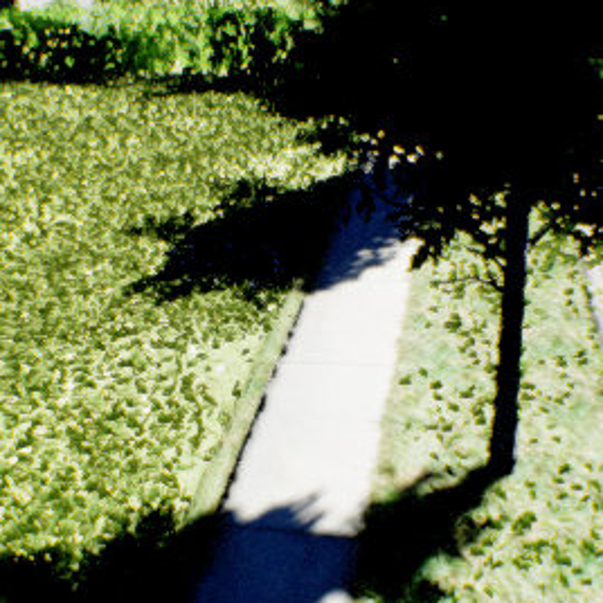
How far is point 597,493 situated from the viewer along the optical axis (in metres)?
5.37

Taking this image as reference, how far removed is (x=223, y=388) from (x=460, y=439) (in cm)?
237

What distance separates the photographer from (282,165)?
12734mm

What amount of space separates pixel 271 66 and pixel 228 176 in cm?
580

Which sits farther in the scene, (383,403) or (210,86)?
(210,86)

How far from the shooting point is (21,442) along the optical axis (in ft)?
20.6

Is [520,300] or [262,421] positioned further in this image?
[262,421]

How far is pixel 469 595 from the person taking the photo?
184 inches

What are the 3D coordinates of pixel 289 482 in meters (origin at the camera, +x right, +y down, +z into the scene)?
(-0.11, 1.49, 5.77)

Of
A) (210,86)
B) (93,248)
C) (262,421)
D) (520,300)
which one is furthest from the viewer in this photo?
(210,86)

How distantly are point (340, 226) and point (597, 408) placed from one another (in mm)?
4871

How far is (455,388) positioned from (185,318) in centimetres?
326

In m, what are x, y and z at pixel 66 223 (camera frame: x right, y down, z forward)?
(-3.45, -1.11, 10.48)

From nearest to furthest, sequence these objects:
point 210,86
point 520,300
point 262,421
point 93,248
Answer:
point 520,300
point 262,421
point 93,248
point 210,86

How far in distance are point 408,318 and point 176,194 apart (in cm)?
501

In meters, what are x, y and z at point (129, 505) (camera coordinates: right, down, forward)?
(-1.39, 1.65, 5.62)

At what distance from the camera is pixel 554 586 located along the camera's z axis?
469 centimetres

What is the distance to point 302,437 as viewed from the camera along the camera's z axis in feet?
20.5

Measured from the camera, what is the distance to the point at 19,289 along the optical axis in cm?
871

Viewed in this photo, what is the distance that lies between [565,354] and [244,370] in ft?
10.3

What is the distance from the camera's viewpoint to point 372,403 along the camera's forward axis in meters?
6.59

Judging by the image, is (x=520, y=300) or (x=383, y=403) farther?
(x=383, y=403)

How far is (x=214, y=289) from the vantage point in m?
8.79
